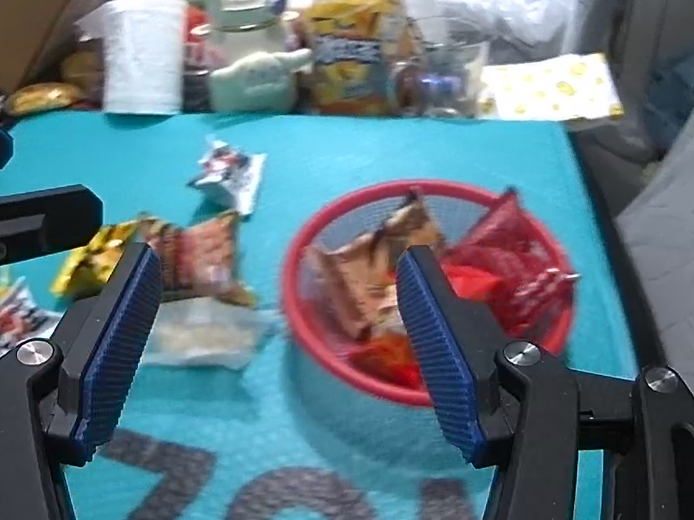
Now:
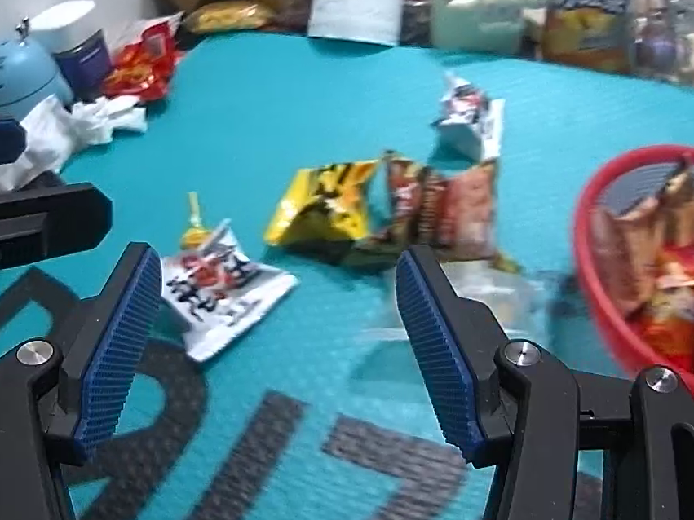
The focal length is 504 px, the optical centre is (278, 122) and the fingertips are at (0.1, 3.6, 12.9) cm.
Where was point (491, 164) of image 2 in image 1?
[231, 215]
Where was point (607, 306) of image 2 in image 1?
[304, 331]
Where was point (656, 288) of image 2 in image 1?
[377, 308]
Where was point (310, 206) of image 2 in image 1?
[81, 262]
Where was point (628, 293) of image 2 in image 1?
[354, 315]
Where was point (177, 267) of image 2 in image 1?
out of view
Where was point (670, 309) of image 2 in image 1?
[386, 326]
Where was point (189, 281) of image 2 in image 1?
out of view
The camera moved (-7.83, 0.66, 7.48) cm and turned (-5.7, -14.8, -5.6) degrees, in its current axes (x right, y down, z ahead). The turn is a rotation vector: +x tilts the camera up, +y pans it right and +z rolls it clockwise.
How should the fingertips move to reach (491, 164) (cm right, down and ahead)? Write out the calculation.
Match in image 1: (231, 215)
Lens distortion: too large to triangulate
Depth by eye ~ 29.7 cm
Right of the camera ~ 13.4 cm
Down from the camera ~ 2.6 cm
Offset = (right, down, depth) - fingertips = (13.4, 2.6, 29.7) - (0.1, 3.6, 12.9) = (13.3, -1.0, 16.8) cm
Between the fingers? no
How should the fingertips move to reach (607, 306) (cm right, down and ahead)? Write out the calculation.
Match in image 1: (304, 331)
Lens distortion: too large to triangulate
Depth by eye ~ 17.8 cm
Right of the camera ~ 14.6 cm
Down from the camera ~ 8.1 cm
Offset = (right, down, depth) - fingertips = (14.6, 8.1, 17.8) - (0.1, 3.6, 12.9) = (14.5, 4.5, 4.9) cm
Between the fingers? no
